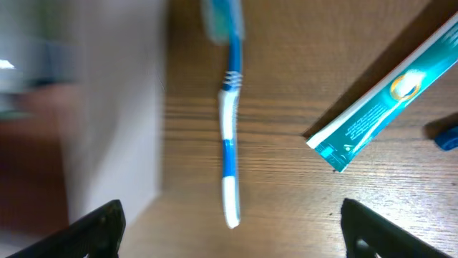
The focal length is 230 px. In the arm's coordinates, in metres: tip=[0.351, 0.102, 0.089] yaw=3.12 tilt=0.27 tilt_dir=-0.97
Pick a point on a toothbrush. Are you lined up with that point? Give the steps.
Toothbrush: pixel (223, 18)
Spot straight below the gripper: (246, 145)
Error right in the image ≈ -0.019 m
Error up in the image ≈ 0.096 m
Image right, in the arm's axes = (cos(yaw), sin(yaw)) = (cos(3.12), sin(3.12)) = (-1.000, 0.022)
Image up, in the arm's axes = (-sin(yaw), cos(yaw)) = (-0.022, -1.000)
Move = error right × image right + error up × image up = -0.019 × (-1.000, 0.022) + 0.096 × (-0.022, -1.000) = (0.017, -0.096) m
Goal = tip + move = (0.351, 0.102) + (0.017, -0.096) = (0.368, 0.006) m
Distance to move = √(0.017² + (-0.096)²) = 0.097 m
Lined up (within 0.02 m)? 0.097 ≥ 0.02, so no
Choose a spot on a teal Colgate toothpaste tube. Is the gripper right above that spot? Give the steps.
Teal Colgate toothpaste tube: pixel (340, 140)
Spot straight below the gripper: (246, 145)
Error right in the image ≈ 0.070 m
Error up in the image ≈ 0.011 m
Image right, in the arm's axes = (cos(yaw), sin(yaw)) = (cos(3.12), sin(3.12)) = (-1.000, 0.022)
Image up, in the arm's axes = (-sin(yaw), cos(yaw)) = (-0.022, -1.000)
Move = error right × image right + error up × image up = 0.070 × (-1.000, 0.022) + 0.011 × (-0.022, -1.000) = (-0.070, -0.009) m
Goal = tip + move = (0.351, 0.102) + (-0.070, -0.009) = (0.281, 0.093) m
Distance to move = √((-0.070)² + (-0.009)²) = 0.071 m
Lined up (within 0.02 m)? 0.071 ≥ 0.02, so no
